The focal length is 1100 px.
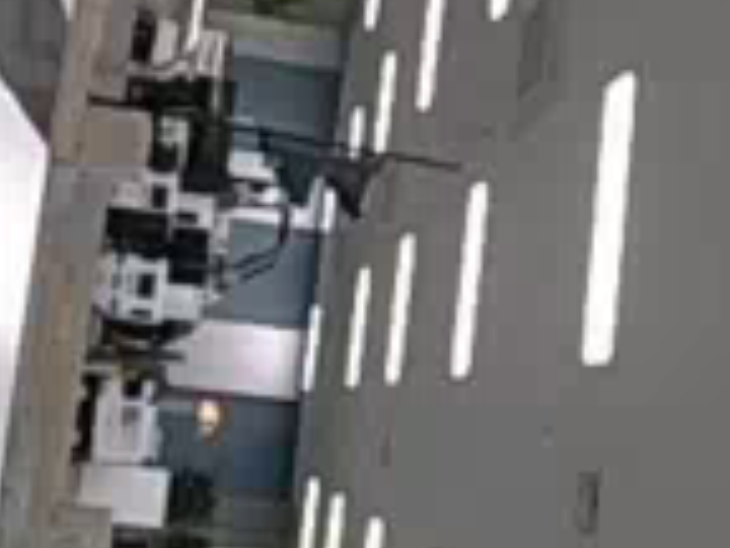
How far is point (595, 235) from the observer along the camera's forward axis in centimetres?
482.1

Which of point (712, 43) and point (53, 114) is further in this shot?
point (53, 114)

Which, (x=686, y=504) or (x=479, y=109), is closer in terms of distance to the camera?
(x=686, y=504)

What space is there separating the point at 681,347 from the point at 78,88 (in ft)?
13.72

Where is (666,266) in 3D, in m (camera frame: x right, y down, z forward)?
(1.142, -0.028, 4.109)

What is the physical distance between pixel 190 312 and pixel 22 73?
4885 mm

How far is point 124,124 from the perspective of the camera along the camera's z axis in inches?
273.26

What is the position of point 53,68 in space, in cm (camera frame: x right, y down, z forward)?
(-174.9, -115.9, 628.5)

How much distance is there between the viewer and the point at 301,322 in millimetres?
13551

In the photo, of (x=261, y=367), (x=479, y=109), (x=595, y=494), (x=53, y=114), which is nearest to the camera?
(x=595, y=494)

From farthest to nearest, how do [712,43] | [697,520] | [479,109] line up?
1. [479,109]
2. [712,43]
3. [697,520]

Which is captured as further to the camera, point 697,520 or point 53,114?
point 53,114

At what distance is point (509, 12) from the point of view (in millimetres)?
6983

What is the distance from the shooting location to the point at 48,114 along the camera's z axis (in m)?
6.41

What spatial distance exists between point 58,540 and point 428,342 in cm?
283.0

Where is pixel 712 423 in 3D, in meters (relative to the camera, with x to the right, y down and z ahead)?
(1.139, 0.491, 3.549)

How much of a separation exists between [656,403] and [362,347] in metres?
6.63

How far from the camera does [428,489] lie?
7.37 metres

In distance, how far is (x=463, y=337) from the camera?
700.0 centimetres

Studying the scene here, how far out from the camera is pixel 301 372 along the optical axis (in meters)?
13.46

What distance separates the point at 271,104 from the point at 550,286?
330.09 inches

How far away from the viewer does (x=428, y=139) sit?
887.7 centimetres

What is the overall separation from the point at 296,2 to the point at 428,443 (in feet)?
24.10
